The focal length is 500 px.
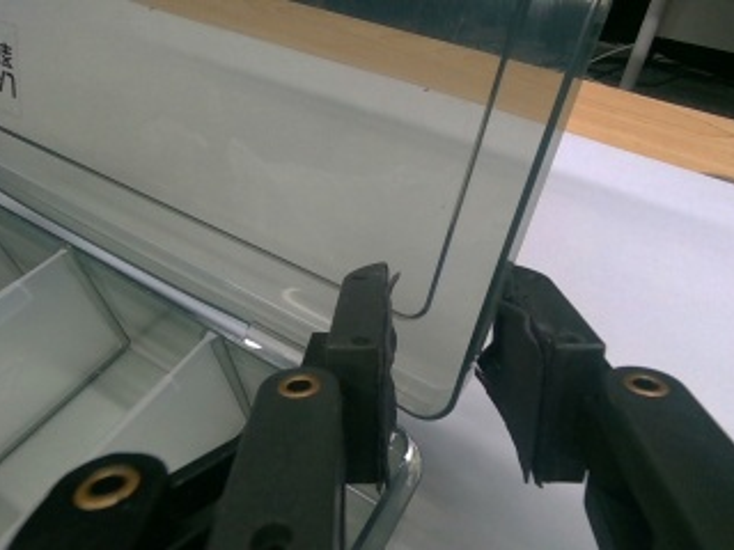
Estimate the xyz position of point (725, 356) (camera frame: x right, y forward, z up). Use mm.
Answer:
(112, 147, -25)

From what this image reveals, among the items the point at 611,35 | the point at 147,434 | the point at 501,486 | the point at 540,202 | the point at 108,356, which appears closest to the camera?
the point at 147,434

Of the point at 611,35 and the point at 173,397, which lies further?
the point at 611,35

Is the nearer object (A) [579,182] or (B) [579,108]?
(A) [579,182]

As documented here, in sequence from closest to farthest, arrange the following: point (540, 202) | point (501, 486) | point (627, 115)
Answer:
point (501, 486) < point (540, 202) < point (627, 115)

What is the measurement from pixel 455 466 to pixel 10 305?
0.113m

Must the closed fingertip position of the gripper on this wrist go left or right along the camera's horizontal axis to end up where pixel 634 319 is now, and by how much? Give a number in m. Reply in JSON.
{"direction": "right", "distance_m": 0.072}

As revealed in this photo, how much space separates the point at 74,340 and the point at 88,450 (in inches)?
1.15

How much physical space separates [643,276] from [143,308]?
0.161m

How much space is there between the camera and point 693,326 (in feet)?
0.509

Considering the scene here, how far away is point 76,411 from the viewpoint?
143 millimetres

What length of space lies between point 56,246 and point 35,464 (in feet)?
0.186

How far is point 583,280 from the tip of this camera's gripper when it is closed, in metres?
0.083

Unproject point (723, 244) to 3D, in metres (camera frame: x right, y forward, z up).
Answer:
(0.134, 0.179, 0.012)

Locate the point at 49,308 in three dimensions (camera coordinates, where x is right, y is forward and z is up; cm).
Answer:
(-7.8, 12.7, -0.8)

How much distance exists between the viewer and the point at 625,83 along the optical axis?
4.491ft

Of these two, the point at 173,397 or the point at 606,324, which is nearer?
the point at 173,397

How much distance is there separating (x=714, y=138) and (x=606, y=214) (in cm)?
12.7

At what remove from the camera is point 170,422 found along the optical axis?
0.348 feet

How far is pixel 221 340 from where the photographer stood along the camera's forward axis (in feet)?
0.361

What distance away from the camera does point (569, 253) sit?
17.8 cm

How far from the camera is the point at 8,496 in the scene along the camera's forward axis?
12.8 cm

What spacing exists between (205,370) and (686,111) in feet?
0.987

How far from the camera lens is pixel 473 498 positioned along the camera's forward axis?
123mm

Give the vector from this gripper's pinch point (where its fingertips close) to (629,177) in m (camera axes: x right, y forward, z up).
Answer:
(0.097, 0.095, 0.048)

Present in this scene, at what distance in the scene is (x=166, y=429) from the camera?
106mm

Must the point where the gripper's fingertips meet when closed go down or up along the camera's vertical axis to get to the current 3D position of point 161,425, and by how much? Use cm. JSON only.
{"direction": "down", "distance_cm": 2.4}
